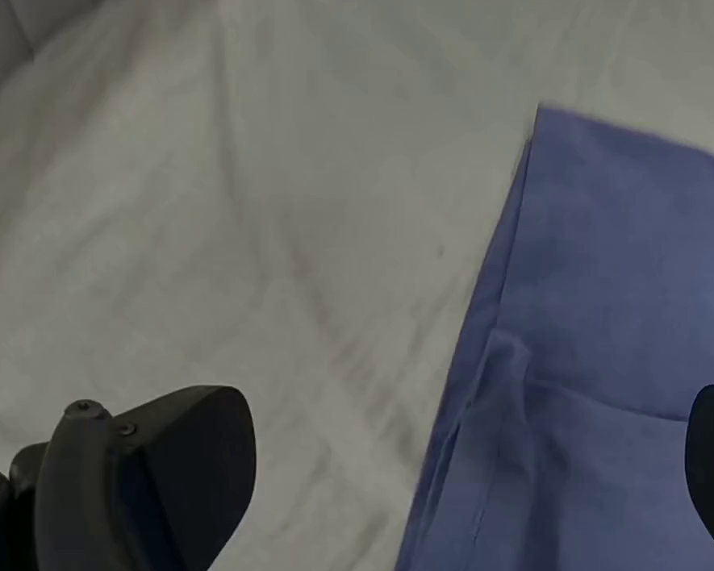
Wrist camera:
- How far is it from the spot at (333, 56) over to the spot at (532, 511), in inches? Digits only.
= 12.4
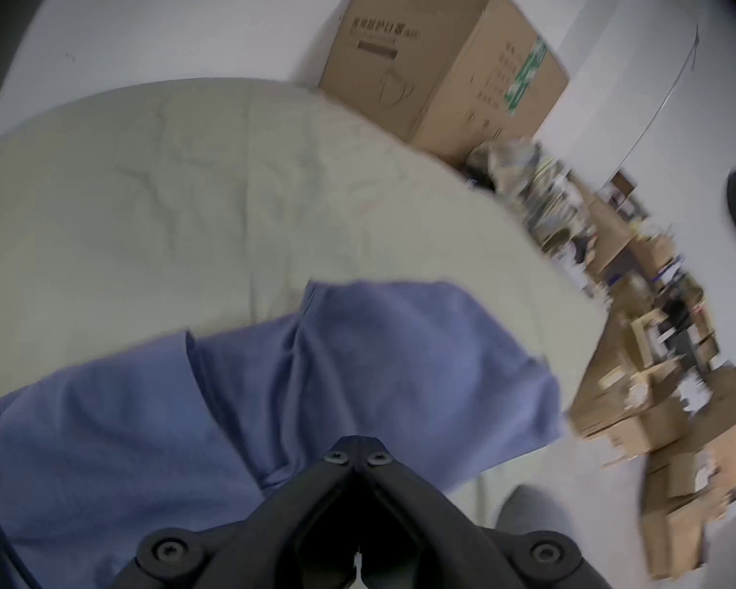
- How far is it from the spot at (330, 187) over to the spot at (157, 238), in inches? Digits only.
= 8.0
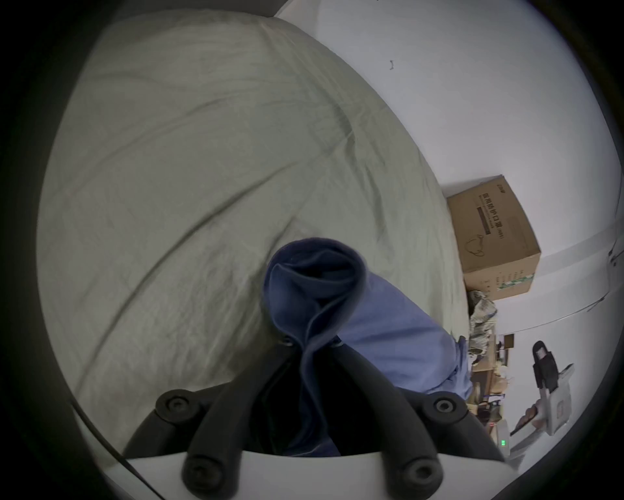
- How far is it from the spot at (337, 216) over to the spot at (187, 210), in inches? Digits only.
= 4.7
